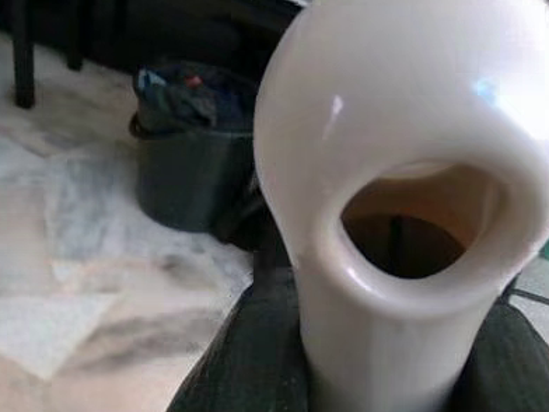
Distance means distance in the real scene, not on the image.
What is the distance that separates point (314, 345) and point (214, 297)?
1.003 m

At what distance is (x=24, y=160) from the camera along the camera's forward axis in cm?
121.7

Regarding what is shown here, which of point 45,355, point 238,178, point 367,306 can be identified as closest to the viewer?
point 367,306

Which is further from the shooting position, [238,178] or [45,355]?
[238,178]

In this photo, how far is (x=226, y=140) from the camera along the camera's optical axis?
1033 millimetres

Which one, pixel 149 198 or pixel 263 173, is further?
pixel 149 198

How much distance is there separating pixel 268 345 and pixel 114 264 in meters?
1.030

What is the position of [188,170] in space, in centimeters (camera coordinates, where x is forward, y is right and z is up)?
(107.6, -15.5, 6.4)

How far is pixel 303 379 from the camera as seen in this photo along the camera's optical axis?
0.218ft

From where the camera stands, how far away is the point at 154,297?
1.016 m

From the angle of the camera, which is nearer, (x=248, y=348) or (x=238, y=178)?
(x=248, y=348)

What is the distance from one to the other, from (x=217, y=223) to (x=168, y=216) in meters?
0.097

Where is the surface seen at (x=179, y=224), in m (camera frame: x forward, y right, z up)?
(1.156, -0.185, -0.039)

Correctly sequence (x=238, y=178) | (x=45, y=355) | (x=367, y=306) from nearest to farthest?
(x=367, y=306) < (x=45, y=355) < (x=238, y=178)

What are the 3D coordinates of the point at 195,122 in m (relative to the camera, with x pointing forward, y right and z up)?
(1.038, -0.137, 0.146)

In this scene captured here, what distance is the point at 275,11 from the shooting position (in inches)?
43.04

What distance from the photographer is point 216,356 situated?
6.9 cm

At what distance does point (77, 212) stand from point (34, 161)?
6.90 inches

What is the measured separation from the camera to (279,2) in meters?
1.087

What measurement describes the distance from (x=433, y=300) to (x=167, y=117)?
3.304ft

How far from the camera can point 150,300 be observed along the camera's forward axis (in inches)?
39.80

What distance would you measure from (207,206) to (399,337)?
1.084 m

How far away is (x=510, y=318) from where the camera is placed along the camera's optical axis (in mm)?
74
